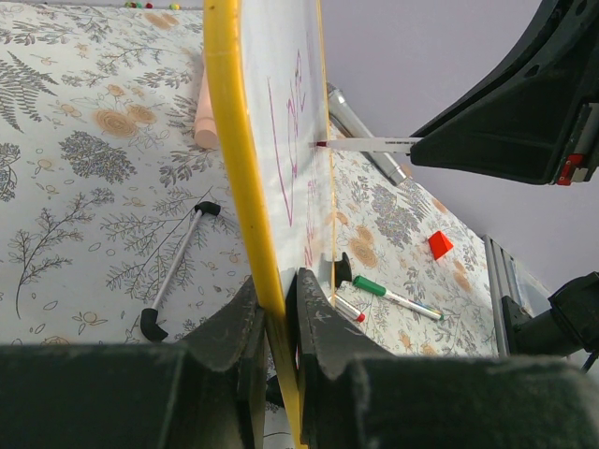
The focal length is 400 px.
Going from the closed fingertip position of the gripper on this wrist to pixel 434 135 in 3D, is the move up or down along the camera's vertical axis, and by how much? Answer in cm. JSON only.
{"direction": "up", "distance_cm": 7.6}

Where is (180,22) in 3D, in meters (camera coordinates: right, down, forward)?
(-0.192, -0.323, 0.637)

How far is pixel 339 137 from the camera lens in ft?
2.362

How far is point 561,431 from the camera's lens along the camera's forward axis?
0.031 metres

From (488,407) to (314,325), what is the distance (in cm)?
6.0

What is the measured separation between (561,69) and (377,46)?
0.608 meters

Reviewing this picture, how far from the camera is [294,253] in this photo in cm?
13.5

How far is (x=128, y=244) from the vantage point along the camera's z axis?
30.0 centimetres

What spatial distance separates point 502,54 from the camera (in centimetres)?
71.6

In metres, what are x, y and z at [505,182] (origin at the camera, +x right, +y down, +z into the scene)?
(0.411, -0.083, 0.812)

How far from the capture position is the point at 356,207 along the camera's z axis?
22.89 inches

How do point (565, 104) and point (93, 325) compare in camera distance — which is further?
point (93, 325)

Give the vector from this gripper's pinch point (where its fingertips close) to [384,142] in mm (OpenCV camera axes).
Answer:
(62, -74, 116)

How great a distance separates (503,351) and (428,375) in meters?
0.609

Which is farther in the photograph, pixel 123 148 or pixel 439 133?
pixel 123 148

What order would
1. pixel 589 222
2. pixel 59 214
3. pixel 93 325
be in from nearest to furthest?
pixel 93 325, pixel 59 214, pixel 589 222

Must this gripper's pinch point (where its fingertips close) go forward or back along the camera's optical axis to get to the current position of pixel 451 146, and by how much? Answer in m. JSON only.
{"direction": "forward", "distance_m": 0.105}

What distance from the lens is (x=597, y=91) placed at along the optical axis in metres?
0.219

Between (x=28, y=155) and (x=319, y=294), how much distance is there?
11.35 inches

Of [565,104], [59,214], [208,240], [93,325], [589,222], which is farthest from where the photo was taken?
[589,222]

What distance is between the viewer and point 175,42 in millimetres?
579

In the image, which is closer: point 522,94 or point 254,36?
point 254,36

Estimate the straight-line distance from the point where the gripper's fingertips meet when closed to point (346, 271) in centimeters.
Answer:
27.2

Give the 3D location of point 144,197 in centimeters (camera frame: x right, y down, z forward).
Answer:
(-13.4, -2.3, 34.2)

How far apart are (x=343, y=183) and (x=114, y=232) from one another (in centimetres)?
37.4

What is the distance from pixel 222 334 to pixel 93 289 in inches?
8.44

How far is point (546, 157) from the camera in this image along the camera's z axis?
0.240m
